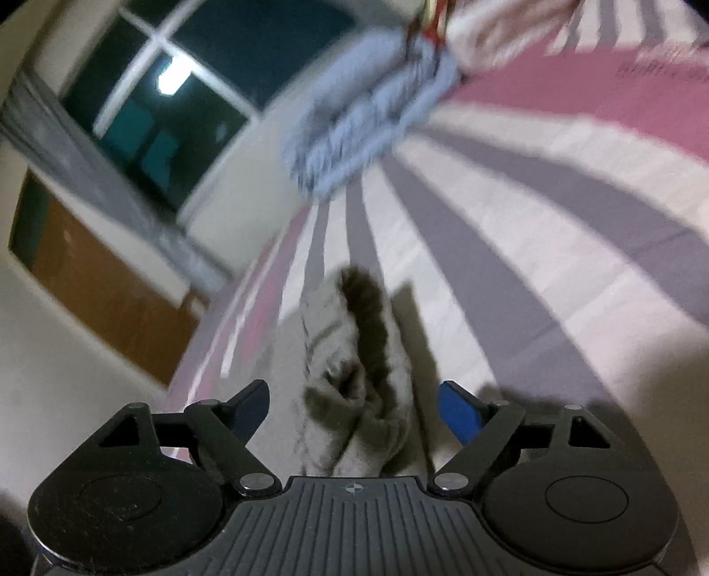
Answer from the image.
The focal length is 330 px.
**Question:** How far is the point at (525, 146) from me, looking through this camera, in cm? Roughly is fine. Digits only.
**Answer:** 28

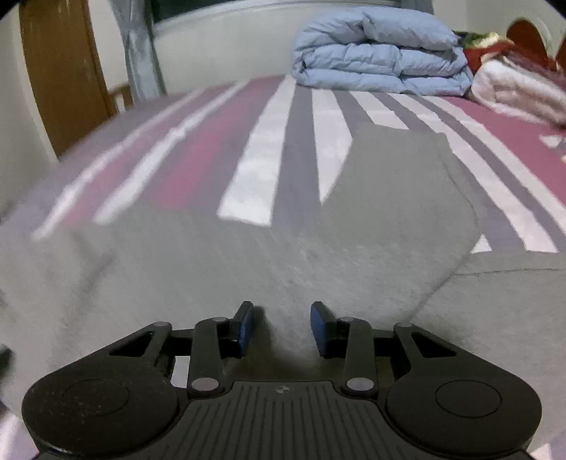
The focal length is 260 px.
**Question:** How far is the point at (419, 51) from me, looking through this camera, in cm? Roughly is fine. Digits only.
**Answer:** 51

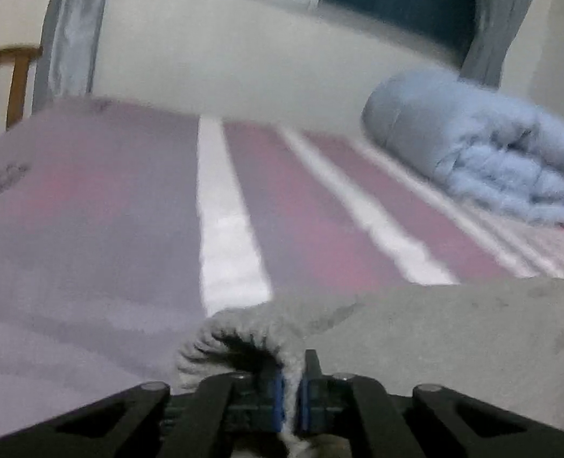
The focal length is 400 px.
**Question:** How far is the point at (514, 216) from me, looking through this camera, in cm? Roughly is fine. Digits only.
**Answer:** 79

